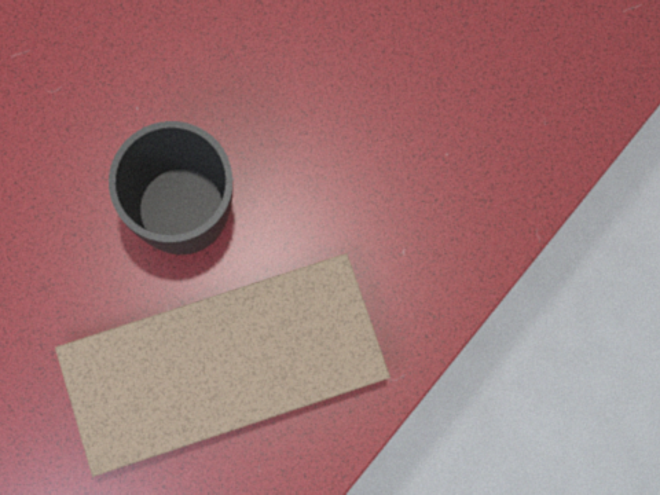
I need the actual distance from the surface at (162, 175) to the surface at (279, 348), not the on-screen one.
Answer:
13.8 centimetres
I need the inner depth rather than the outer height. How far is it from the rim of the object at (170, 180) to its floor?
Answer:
7.7 centimetres
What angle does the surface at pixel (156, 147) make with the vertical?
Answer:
3°
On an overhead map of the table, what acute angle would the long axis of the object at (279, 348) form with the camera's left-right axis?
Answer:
19°
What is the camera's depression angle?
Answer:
79°
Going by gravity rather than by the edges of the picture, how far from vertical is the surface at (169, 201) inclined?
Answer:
90°
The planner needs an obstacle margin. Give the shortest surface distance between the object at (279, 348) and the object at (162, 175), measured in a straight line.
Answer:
3.0 centimetres
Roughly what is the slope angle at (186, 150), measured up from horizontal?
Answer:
86°
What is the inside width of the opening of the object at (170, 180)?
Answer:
6.3 centimetres
